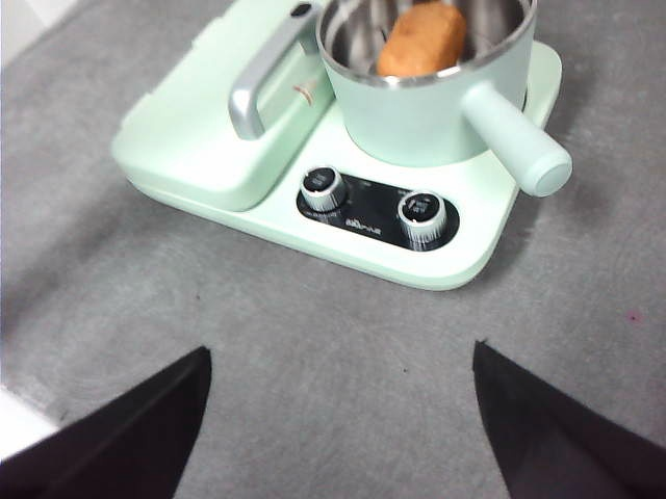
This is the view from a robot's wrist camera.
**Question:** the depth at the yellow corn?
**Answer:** No yellow corn in view.

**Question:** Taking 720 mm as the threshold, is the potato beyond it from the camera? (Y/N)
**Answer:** N.

